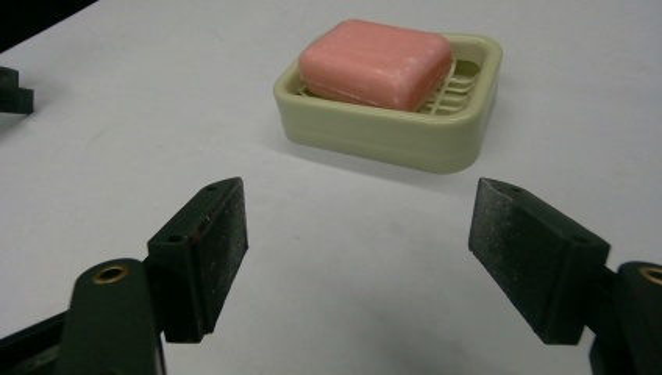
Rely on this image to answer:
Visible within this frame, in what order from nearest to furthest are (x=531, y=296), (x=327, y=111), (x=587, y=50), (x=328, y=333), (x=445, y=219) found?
1. (x=531, y=296)
2. (x=328, y=333)
3. (x=445, y=219)
4. (x=327, y=111)
5. (x=587, y=50)

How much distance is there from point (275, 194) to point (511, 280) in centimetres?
13.5

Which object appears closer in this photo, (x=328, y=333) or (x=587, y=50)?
(x=328, y=333)

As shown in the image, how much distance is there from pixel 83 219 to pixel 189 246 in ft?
0.63

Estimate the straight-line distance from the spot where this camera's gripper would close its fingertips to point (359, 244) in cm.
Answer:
5.5

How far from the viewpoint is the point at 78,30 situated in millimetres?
445

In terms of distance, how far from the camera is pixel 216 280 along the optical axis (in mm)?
79

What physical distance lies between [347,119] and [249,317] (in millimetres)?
109

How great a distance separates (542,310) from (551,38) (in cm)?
23.8

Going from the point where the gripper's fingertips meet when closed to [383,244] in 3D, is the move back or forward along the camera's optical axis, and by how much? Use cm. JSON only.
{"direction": "forward", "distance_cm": 4.8}

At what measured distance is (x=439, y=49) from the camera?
0.592 feet

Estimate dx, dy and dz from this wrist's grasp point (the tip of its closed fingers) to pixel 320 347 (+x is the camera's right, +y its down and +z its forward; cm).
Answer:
(-1.3, 5.8, 2.4)

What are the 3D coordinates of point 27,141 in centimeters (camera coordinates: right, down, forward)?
(-25.9, -3.9, 28.8)

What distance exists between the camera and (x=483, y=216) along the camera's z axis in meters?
0.10

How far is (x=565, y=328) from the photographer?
0.237ft

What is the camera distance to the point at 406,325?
136 millimetres

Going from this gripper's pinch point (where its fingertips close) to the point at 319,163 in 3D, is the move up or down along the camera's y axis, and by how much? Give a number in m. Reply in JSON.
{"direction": "up", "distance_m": 0.021}

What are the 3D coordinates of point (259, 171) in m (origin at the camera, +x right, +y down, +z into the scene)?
(-0.043, -0.010, 0.209)

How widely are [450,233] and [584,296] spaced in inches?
3.46

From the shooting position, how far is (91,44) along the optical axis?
408mm

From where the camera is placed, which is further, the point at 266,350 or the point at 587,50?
the point at 587,50

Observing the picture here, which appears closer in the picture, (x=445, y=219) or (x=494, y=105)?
(x=445, y=219)

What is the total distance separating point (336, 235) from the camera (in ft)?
0.55

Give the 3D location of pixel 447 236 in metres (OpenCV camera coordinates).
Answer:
(0.054, 0.023, 0.157)

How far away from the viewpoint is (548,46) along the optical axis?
23.3cm

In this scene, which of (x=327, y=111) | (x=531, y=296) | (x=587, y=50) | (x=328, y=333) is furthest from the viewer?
(x=587, y=50)

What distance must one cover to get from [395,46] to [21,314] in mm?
243
